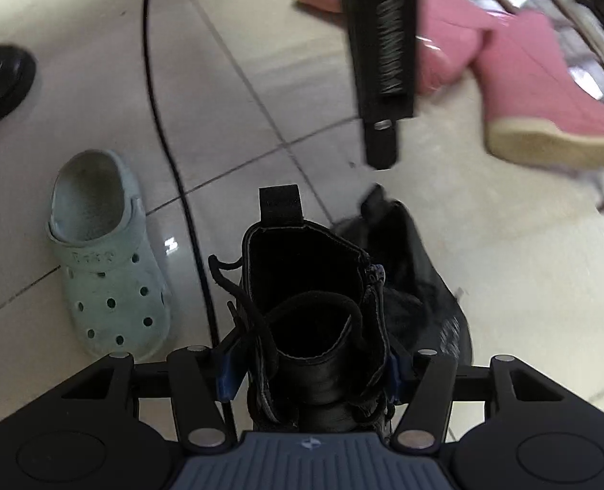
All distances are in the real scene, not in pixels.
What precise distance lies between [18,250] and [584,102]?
1.855 feet

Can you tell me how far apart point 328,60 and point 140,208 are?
8.92 inches

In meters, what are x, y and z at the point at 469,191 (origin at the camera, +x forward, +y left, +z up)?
(0.319, -0.164, 0.053)

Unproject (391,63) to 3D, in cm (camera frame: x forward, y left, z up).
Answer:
(8.4, -2.4, 4.8)

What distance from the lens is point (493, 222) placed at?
31.9 centimetres

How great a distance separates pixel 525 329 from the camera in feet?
1.003

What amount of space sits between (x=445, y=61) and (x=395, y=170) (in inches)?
4.63

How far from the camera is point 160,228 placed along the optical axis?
264 mm

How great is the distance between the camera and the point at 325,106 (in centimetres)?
30.8

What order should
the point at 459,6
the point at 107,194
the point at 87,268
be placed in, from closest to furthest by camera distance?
the point at 87,268 → the point at 107,194 → the point at 459,6

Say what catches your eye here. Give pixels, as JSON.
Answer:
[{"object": "tall black leather lace-up boot", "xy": [310, 310]}]

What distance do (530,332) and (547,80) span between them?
0.269 meters

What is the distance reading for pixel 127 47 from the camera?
0.286 m

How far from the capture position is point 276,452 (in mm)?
51

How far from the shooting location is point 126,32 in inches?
11.36

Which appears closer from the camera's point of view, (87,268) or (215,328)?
(87,268)

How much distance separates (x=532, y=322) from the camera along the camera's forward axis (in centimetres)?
30.9

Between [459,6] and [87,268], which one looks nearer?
[87,268]
